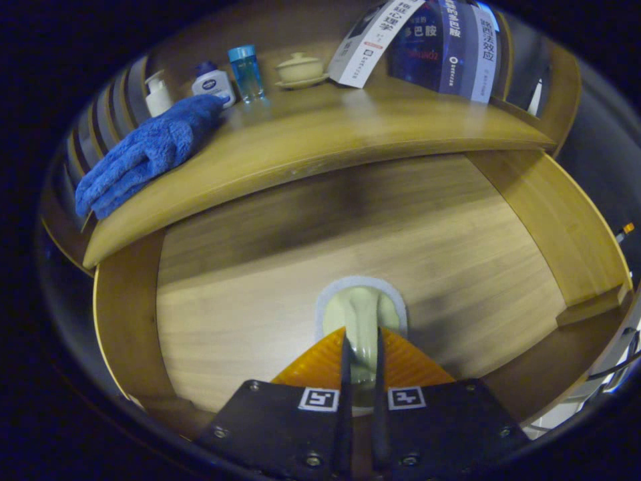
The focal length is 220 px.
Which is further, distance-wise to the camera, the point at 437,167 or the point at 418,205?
the point at 437,167

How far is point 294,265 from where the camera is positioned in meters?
0.211

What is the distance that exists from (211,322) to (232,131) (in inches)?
8.71

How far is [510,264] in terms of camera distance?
164 mm

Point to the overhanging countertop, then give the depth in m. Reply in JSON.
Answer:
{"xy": [334, 140], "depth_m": 0.135}

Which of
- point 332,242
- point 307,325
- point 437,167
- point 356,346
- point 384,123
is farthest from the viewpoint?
point 437,167

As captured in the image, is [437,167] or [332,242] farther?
[437,167]

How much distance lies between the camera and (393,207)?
23.1cm

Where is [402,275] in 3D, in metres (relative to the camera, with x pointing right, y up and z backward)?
(0.073, -0.036, -0.184)

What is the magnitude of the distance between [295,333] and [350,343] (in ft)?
0.223

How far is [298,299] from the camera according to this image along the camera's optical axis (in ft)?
0.624

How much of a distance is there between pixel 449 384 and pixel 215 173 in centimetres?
19.4

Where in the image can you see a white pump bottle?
(157, 95)

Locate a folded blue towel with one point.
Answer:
[147, 150]

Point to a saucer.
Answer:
[304, 84]

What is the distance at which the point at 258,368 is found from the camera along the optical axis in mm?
159

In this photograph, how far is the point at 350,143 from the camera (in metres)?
0.129

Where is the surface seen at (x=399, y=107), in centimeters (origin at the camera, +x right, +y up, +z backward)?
(6.7, 14.9, -16.3)

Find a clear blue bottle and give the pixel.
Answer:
(246,72)

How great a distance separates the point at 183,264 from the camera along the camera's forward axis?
0.240 m

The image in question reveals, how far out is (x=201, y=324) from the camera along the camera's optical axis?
191 millimetres

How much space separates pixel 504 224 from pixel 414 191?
0.404 feet

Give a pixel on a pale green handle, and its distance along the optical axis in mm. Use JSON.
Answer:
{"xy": [360, 310], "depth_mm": 139}
